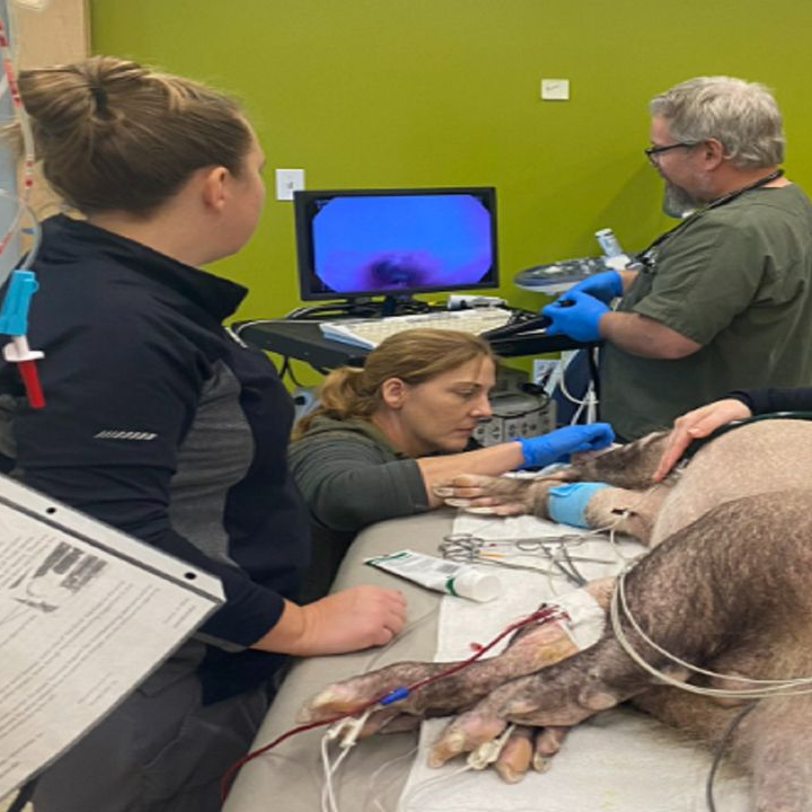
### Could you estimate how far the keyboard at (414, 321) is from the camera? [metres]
3.546 metres

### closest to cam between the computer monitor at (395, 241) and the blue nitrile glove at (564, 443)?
the blue nitrile glove

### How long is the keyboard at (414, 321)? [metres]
0.393 metres

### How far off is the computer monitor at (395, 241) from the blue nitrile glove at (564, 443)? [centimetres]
114.8 centimetres

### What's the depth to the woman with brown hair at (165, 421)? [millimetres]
1848 millimetres

